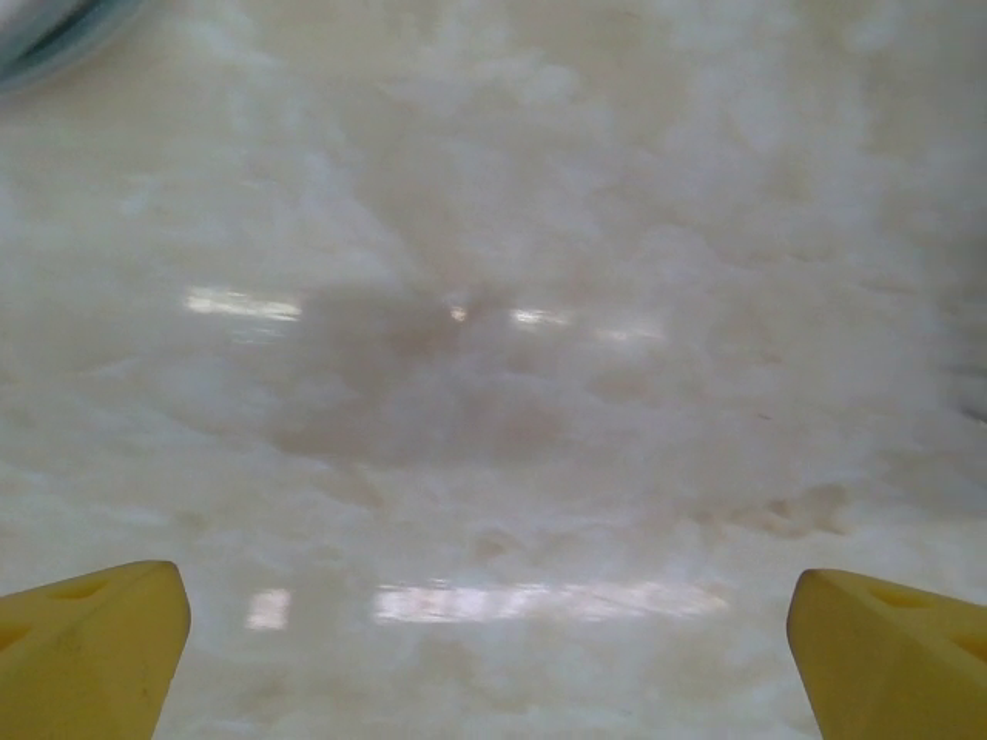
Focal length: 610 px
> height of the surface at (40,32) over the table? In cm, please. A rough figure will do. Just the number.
4
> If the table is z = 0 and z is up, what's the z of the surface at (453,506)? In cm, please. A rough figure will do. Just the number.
0
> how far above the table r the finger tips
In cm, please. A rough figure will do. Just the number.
15
